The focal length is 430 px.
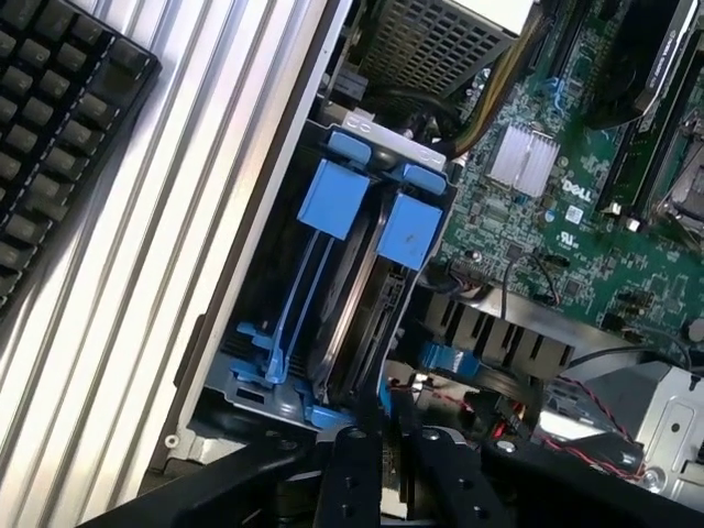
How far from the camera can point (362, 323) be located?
0.605 ft

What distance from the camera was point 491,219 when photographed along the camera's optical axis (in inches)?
12.87

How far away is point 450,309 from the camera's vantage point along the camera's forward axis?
0.825 feet

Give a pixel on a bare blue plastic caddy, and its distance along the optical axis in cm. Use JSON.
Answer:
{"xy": [298, 298], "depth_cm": 20.8}

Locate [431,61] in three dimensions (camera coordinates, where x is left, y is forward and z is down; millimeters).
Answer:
(-39, 211, -102)

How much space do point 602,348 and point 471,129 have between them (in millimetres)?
238

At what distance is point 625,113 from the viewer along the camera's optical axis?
27.5 cm

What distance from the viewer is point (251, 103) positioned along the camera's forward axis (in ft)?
1.026

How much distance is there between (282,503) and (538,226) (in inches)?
11.81

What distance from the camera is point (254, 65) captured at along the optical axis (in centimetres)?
31.1

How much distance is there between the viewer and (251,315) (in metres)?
0.213

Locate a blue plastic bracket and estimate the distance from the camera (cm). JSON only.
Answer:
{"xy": [408, 232], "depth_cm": 17.6}

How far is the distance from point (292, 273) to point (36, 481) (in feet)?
0.916

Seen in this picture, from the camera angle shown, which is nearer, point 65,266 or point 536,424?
point 536,424

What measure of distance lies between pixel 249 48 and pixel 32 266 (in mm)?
209

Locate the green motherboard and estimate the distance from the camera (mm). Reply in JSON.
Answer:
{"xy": [550, 210], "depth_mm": 334}

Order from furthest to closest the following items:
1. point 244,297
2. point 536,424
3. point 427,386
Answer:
point 536,424 → point 427,386 → point 244,297

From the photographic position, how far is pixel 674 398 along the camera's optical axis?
27.1cm

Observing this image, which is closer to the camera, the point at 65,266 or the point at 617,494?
the point at 617,494

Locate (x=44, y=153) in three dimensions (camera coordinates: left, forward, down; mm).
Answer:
(188, 263, -71)
